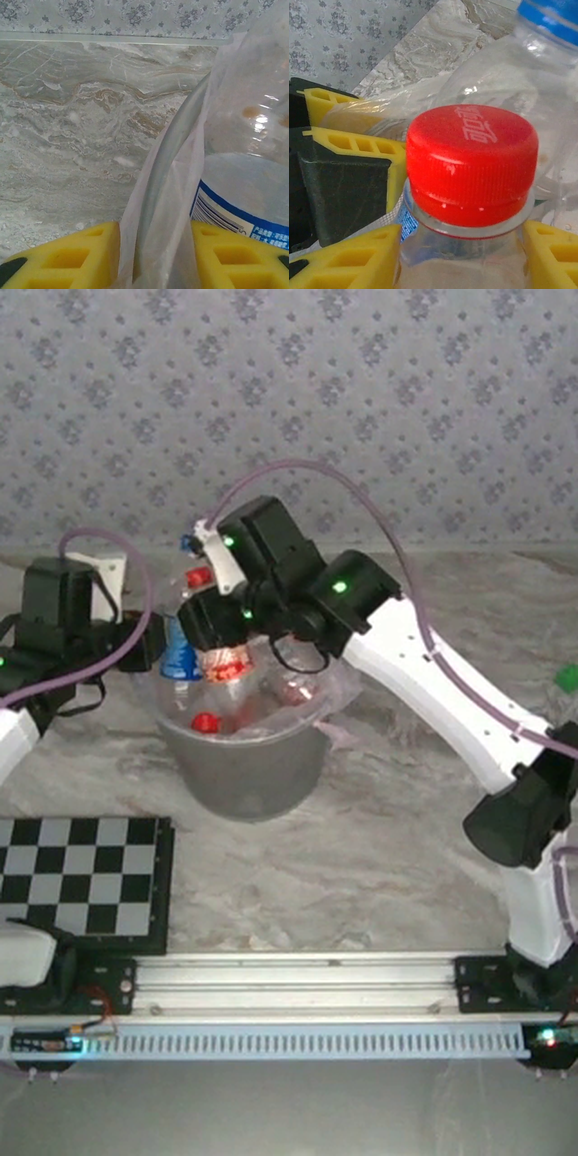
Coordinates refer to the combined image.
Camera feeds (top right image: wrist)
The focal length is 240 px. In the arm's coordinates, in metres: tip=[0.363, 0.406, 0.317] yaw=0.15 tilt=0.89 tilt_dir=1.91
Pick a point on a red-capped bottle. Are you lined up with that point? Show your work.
Red-capped bottle: pixel (470, 163)
Where the gripper would land if lowered vertically: (460, 233)
Gap right in the image: about 0.012 m
Gap up in the image: about 0.014 m
Image right, in the arm's axes = (cos(yaw), sin(yaw)) = (cos(0.15), sin(0.15)) = (0.989, 0.149)
Image up, in the arm's axes = (-sin(yaw), cos(yaw)) = (-0.149, 0.989)
Move = gap right * image right + gap up * image up = 0.012 * (0.989, 0.149) + 0.014 * (-0.149, 0.989) = (0.010, 0.016) m
New position = tip + move = (0.363, 0.406) + (0.010, 0.016) = (0.373, 0.422) m
Length of the move = sqrt(0.010^2 + 0.016^2) = 0.019 m
Lined up (within 0.02 m)? 0.019 < 0.02, so yes
